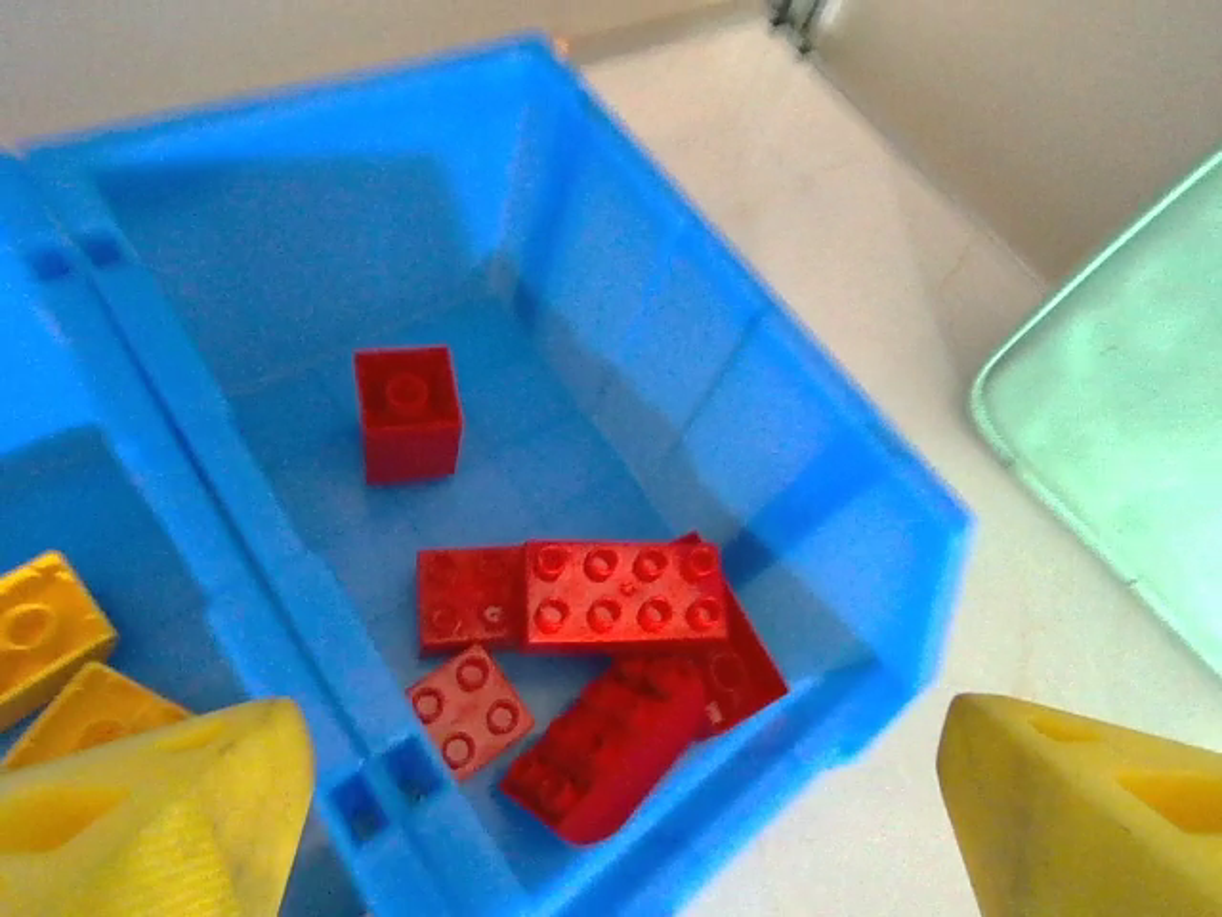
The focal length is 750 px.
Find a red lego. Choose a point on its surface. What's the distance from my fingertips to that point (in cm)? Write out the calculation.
Where the fingertips would meet: at (624, 736), depth ≈ 9.4 cm
Red lego: at (405, 386), depth ≈ 24.9 cm
Ahead = object depth - fingertip depth = 24.9 - 9.4 = 15.5 cm
Right of the fingertips ≈ -7.0 cm
Down from the fingertips ≈ -5.8 cm
Distance = sqrt(ahead^2 + right^2 + down^2) = sqrt(15.5^2 + (-7.0)^2 + (-5.8)^2) = 18.0 cm
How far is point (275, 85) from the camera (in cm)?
36.6
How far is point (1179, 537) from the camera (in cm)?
30.9
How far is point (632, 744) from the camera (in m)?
0.213
